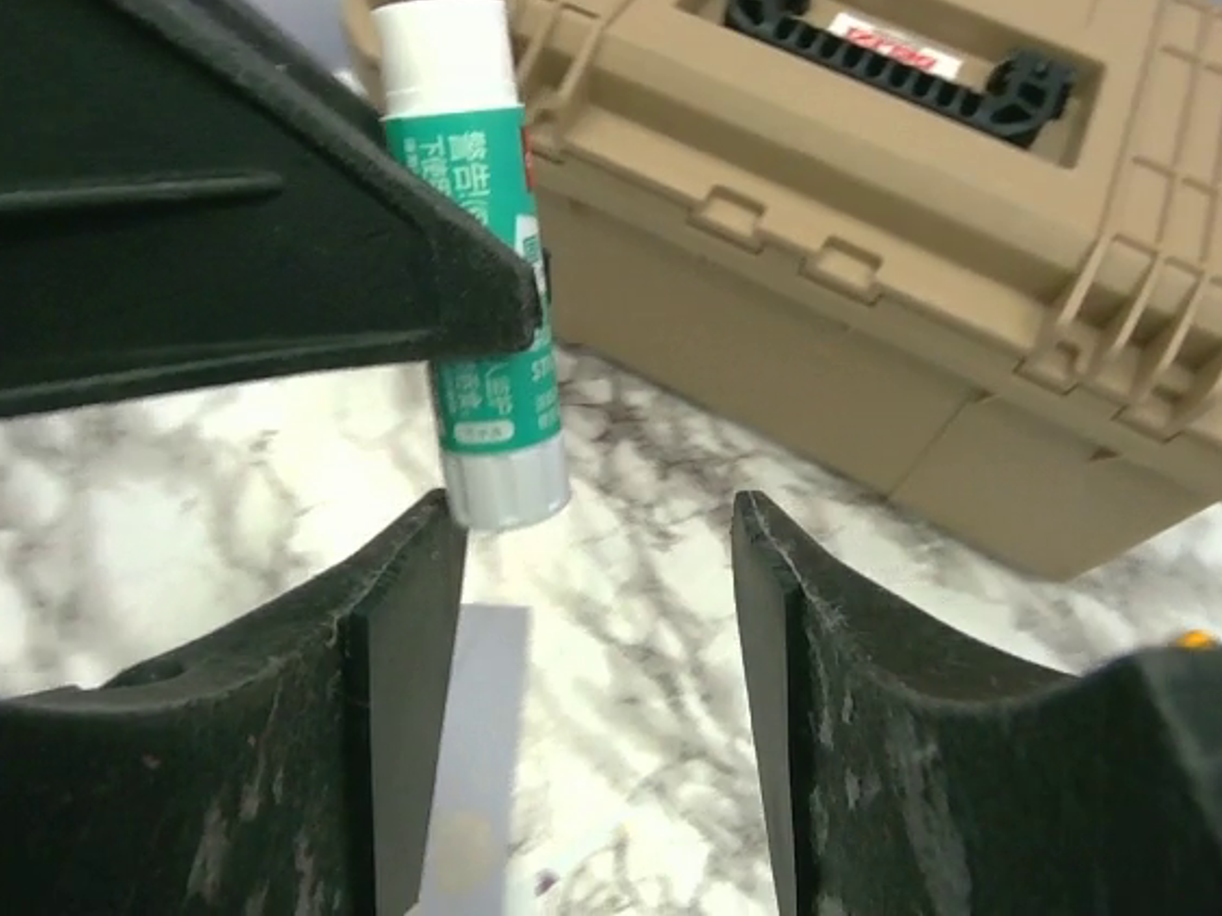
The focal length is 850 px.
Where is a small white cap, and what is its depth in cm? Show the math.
Position in the image: (443, 46)
Endpoints: (384, 62), (511, 47)
Apparent size = sqrt((511 - 384)^2 + (62 - 47)^2) = 128 px
Physical size ≈ 1.7 cm
Distance from the camera = focal length * physical size / apparent size = 850 * 1.7 / 128 = 11.3 cm
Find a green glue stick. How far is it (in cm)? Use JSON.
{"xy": [452, 111], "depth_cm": 11.0}
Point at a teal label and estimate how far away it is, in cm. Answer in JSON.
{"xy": [495, 404], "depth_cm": 12.1}
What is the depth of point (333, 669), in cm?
8.1
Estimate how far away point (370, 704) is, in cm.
9.0
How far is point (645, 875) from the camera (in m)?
0.369
